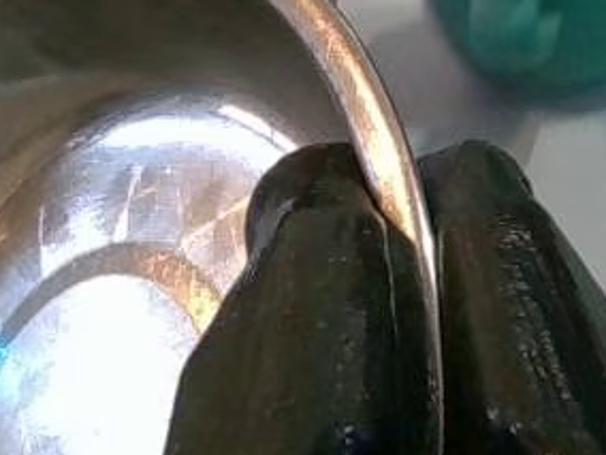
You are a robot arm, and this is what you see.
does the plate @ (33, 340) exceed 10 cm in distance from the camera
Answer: yes
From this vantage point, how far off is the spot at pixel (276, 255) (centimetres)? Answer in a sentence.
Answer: Along the camera's viewing axis, the spot at pixel (276, 255) is 7.2 cm out.
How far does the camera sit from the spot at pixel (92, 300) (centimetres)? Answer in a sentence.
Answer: Relative to the camera, the spot at pixel (92, 300) sits at a depth of 15.7 cm.
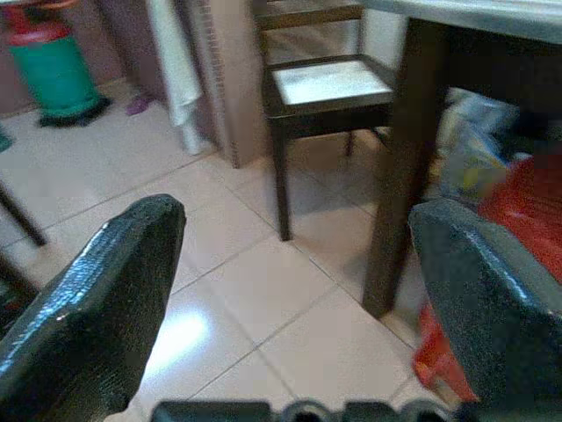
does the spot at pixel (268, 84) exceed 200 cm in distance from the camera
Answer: no
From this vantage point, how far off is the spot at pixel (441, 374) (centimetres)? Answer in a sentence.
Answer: Along the camera's viewing axis, the spot at pixel (441, 374) is 67.7 cm out.
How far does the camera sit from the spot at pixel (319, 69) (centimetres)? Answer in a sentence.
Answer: Relative to the camera, the spot at pixel (319, 69) sits at a depth of 98.9 cm.
